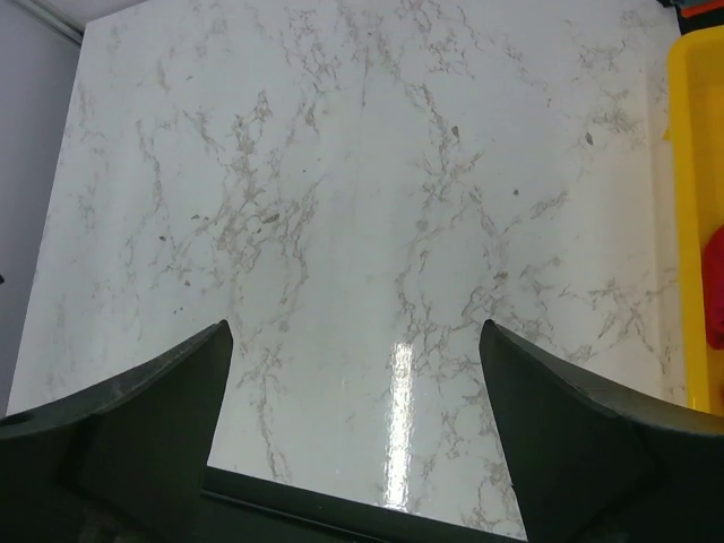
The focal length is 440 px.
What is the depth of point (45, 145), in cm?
79.7
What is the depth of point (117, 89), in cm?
73.0
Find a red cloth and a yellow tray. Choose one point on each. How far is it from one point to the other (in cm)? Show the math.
Red cloth: at (713, 260), depth ≈ 33.4 cm
Yellow tray: at (697, 53), depth ≈ 33.4 cm
Offset across the image ≈ 15.8 cm
Depth offset = 33.4 − 33.4 = 0.0 cm
Straight-line distance = √(offset across the image² + depth offset²) = √(15.8² + 0.0²) = 15.8 cm
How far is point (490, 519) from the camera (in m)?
0.384
